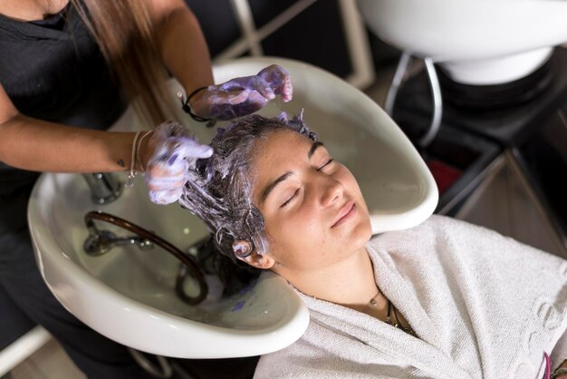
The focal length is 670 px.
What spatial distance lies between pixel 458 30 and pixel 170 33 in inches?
23.9

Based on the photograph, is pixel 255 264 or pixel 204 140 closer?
pixel 255 264

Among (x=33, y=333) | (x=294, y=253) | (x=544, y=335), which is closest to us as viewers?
(x=294, y=253)

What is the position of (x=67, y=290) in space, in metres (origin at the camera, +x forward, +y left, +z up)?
(1.08, 0.35, -0.16)

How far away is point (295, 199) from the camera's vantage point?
102 cm

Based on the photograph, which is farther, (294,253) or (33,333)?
(33,333)

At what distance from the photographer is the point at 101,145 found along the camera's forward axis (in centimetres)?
107

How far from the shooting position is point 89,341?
5.01ft

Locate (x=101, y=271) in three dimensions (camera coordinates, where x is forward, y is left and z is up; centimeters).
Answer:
(122, 33, -15)

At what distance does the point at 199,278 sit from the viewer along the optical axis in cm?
123

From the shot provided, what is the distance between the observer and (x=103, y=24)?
1210 millimetres

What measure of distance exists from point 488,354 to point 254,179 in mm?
514

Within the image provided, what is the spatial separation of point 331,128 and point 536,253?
0.48 m

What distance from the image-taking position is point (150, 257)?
1.30m

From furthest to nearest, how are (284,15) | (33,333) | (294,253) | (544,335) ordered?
(284,15) → (33,333) → (544,335) → (294,253)

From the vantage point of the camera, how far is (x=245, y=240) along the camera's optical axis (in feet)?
3.46

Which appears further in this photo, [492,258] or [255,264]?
[492,258]

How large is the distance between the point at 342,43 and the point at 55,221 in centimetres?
138

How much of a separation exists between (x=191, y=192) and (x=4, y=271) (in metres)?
0.63

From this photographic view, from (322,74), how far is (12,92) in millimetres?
586

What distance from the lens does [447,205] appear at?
165cm

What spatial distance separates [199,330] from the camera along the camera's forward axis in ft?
3.22

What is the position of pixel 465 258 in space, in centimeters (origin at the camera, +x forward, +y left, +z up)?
(128, -35, -13)
